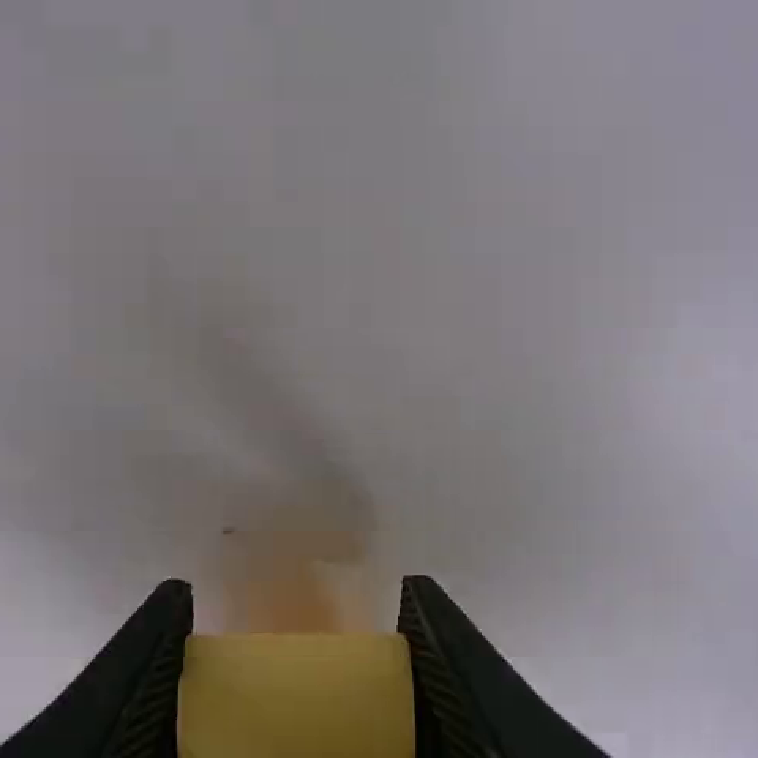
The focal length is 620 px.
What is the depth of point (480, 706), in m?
0.062
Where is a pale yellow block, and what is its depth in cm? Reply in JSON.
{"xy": [261, 695], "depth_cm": 8.5}
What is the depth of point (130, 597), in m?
0.111
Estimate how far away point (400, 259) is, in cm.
8.0
